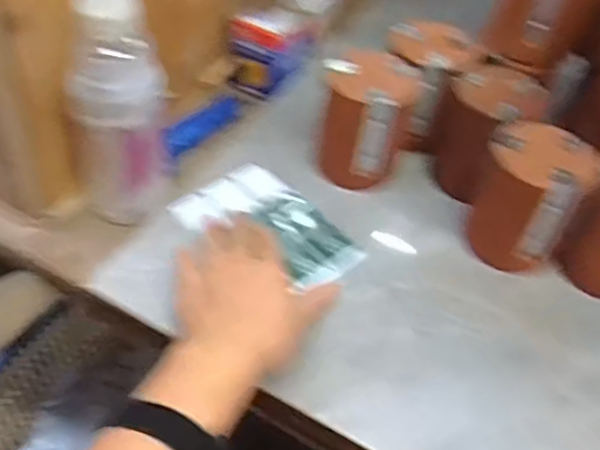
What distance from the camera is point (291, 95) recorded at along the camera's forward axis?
0.68 m

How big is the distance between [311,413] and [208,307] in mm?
102

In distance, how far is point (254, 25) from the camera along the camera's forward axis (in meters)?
0.67

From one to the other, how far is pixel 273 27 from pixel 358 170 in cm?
17.9

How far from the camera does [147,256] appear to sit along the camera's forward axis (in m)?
0.54

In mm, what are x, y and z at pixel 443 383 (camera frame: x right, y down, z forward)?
(104, 116, 490)

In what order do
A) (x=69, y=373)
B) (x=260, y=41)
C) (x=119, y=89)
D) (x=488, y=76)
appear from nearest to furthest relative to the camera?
(x=119, y=89) → (x=488, y=76) → (x=260, y=41) → (x=69, y=373)

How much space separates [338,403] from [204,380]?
11.8 cm

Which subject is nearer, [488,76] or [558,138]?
[558,138]

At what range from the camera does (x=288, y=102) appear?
0.68m

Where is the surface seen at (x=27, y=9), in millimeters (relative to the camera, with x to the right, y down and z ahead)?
(-184, -145, 441)

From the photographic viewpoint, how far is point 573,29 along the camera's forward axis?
0.57m

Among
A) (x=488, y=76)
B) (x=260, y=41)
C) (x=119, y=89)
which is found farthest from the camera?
(x=260, y=41)

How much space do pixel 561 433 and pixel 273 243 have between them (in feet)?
0.82

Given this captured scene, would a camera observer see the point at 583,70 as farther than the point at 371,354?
Yes

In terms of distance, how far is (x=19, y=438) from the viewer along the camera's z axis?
1.05 metres

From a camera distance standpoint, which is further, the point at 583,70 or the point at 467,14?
the point at 467,14

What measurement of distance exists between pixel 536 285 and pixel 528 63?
0.644 ft

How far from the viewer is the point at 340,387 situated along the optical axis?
1.563 ft

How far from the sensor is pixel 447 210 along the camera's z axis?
60.7 cm

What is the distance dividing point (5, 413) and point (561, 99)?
0.89m

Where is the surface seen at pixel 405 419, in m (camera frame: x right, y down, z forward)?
(0.073, 0.136, 0.470)

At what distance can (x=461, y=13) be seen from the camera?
2.731ft
